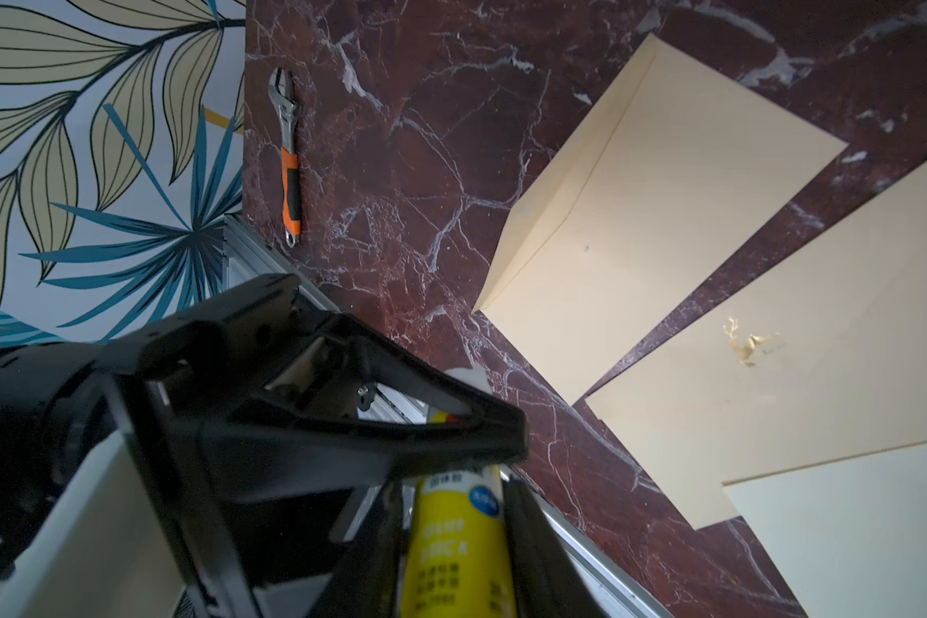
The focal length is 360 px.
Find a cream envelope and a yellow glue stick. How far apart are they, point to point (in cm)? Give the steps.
Cream envelope: pixel (685, 158), depth ≈ 21.8 cm
Yellow glue stick: pixel (457, 579), depth ≈ 6.9 cm
Difference across the image ≈ 18.9 cm
Depth difference = 21.8 - 6.9 = 14.9 cm
Distance = √(difference across the image² + depth difference²) = √(18.9² + 14.9²) = 24.1 cm
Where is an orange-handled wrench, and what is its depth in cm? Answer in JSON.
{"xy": [279, 85], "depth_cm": 43.0}
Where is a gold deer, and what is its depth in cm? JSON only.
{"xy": [753, 341], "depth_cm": 21.6}
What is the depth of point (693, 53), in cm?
20.6
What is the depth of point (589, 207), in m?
0.26
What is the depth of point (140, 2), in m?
0.43
